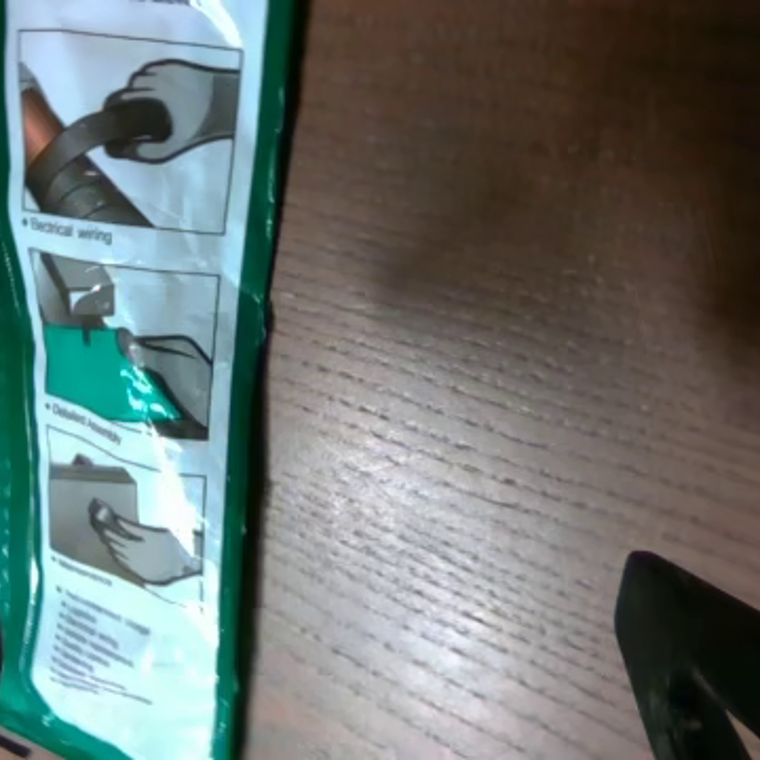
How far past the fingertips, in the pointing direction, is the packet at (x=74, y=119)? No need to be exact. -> Approx. 10 centimetres.
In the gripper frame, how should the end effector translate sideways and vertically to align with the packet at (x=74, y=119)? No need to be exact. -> Move the gripper 5 centimetres left and 6 centimetres up.
